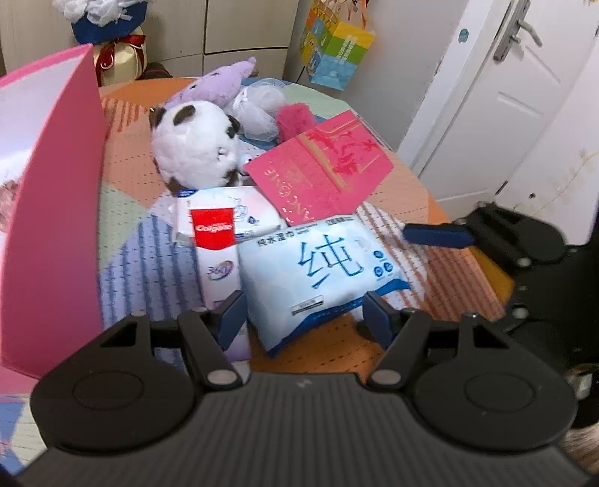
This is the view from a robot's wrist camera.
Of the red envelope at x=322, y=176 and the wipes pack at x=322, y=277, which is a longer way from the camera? the red envelope
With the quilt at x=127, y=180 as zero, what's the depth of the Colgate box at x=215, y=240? -40 mm
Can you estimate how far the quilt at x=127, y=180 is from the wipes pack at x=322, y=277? 200 mm
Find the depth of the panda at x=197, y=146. 187 mm
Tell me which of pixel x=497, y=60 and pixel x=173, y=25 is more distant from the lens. pixel x=173, y=25
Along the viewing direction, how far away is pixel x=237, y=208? 211 mm
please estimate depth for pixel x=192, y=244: 193 mm
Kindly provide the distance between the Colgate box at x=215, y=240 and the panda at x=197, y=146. 70 mm
